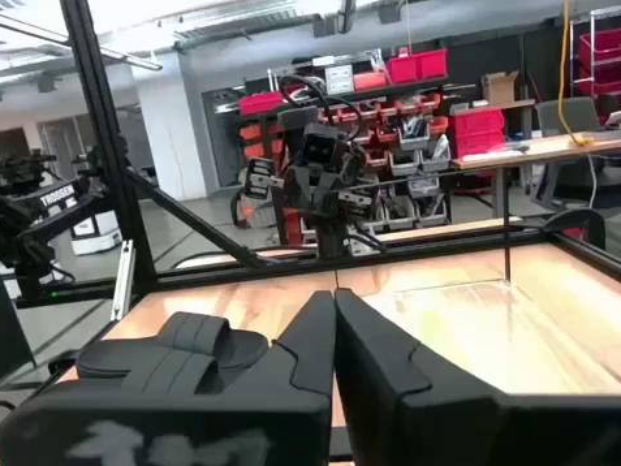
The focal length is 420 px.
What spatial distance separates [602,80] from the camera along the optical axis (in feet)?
14.49

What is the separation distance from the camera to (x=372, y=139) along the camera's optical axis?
229.7cm

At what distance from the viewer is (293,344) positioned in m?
0.07

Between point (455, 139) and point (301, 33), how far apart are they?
327.8cm

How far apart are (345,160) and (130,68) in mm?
5530

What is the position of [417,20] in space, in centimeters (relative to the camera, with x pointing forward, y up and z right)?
(476.8, 237.3, 118.1)

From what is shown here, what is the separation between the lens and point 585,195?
257.2 centimetres

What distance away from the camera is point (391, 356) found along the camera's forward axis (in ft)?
0.23

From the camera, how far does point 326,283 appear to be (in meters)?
0.70

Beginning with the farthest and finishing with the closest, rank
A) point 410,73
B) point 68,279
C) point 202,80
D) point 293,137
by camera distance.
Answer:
point 202,80 > point 410,73 > point 68,279 > point 293,137

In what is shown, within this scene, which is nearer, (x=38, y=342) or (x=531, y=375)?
(x=531, y=375)

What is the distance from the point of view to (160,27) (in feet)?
15.93

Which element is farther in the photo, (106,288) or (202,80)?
(202,80)

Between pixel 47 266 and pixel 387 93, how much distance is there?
72.63 inches

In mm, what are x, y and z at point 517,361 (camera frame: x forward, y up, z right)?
(350, -104, 168)

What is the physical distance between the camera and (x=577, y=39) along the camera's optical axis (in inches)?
178.49

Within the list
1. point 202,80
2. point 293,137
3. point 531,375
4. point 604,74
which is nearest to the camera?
point 531,375

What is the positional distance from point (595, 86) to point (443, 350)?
5.15 metres

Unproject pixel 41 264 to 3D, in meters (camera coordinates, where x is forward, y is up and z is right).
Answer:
(0.819, -0.064, -0.543)

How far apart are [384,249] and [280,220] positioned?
7.099 ft

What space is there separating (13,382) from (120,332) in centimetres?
223.4

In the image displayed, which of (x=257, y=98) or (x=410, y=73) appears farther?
(x=257, y=98)

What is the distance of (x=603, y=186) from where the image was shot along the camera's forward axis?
252.0cm
